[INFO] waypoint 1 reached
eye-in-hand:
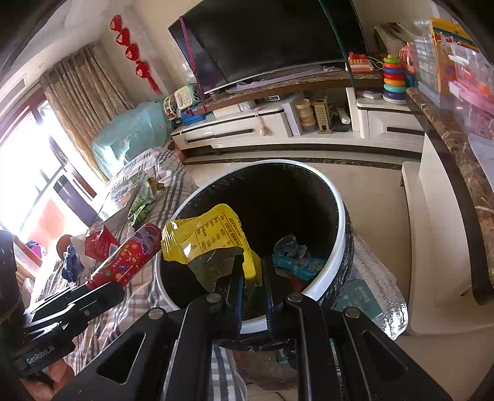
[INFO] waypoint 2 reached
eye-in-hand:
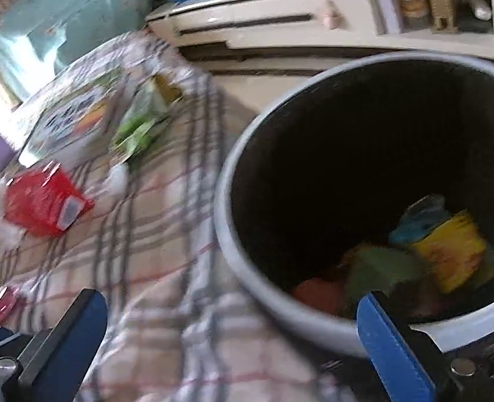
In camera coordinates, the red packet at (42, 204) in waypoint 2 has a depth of 25 centimeters.
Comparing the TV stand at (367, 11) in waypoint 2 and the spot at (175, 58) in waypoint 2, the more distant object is the TV stand at (367, 11) in waypoint 2.
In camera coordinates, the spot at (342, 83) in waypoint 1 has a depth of 63 centimeters.
